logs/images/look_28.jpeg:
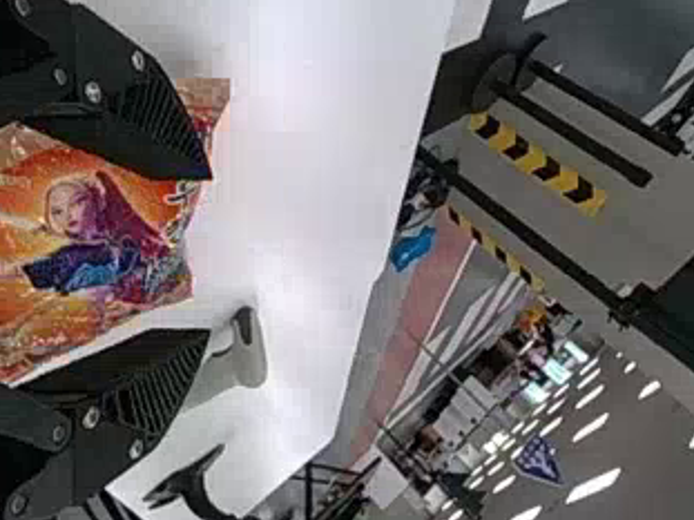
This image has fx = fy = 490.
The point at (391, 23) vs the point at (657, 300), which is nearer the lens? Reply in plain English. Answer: Of the point at (391, 23) and the point at (657, 300), the lower depth value goes to the point at (391, 23).
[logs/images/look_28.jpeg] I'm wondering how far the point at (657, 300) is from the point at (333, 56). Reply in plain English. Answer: Taking depth into account, the point at (333, 56) and the point at (657, 300) are 4.7 feet apart.
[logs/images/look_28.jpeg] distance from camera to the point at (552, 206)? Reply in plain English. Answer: From the lens, the point at (552, 206) is about 7.8 feet away.
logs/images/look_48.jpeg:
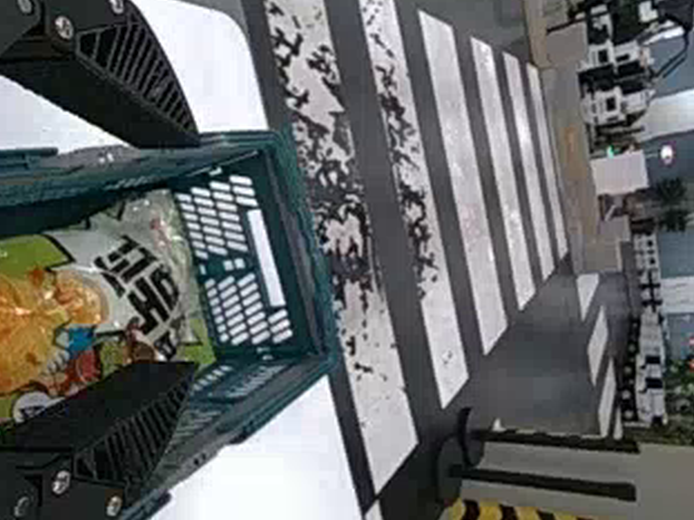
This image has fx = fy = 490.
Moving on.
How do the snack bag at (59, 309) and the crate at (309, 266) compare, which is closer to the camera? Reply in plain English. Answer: In this photo, of the snack bag at (59, 309) and the crate at (309, 266), the one closer to the camera is the snack bag.
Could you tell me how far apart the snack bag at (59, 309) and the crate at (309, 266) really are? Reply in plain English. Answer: distance from the snack bag at (59, 309) to the crate at (309, 266) is roughly 0.6 feet
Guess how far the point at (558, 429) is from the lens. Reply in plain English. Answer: The point at (558, 429) is at a depth of 15.1 feet.
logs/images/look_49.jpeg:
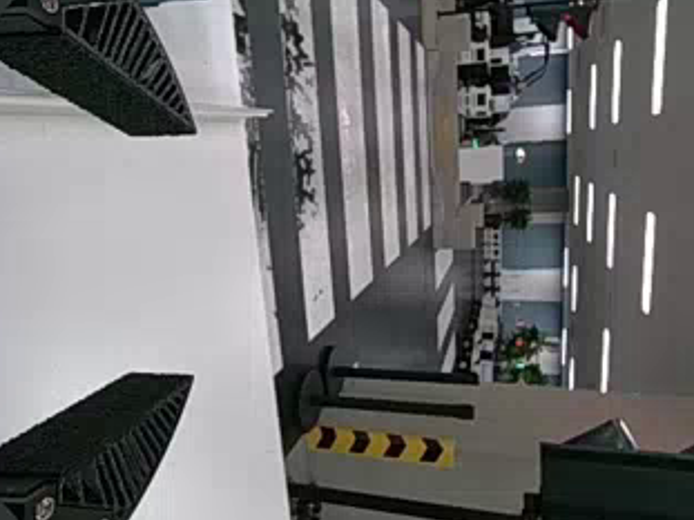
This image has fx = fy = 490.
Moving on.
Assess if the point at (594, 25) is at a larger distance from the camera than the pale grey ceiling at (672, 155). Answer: yes
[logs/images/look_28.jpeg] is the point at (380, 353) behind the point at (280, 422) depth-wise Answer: yes
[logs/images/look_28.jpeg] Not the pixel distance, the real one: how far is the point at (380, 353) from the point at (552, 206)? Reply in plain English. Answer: The 3D distance between the point at (380, 353) and the point at (552, 206) comes to 8.5 feet.
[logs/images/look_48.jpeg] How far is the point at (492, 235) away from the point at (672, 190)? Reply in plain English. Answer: The segment joining the point at (492, 235) and the point at (672, 190) has a length of 40.0 feet.
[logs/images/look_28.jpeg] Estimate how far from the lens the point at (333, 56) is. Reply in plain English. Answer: The estimated depth of the point at (333, 56) from the camera is 1.4 feet.
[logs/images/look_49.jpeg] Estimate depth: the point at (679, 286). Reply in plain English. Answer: The scene depth at the point at (679, 286) is 15.4 feet.
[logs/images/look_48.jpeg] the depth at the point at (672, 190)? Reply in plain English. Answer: The distance from the camera to the point at (672, 190) is 42.0 feet.
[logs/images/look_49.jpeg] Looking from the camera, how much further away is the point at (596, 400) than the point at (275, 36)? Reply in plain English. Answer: The difference in camera distance, the point at (596, 400) minus the point at (275, 36), is 1.5 feet.
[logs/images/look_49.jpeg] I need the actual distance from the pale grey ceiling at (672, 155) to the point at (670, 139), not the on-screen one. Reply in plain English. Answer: distance from the pale grey ceiling at (672, 155) to the point at (670, 139) is roughly 0.7 feet
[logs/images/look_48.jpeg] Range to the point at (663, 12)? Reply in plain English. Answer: The distance between the lens and the point at (663, 12) is 16.3 feet.
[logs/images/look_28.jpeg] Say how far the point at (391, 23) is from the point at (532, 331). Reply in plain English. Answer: The real-world distance between the point at (391, 23) and the point at (532, 331) is approximately 36.3 feet.
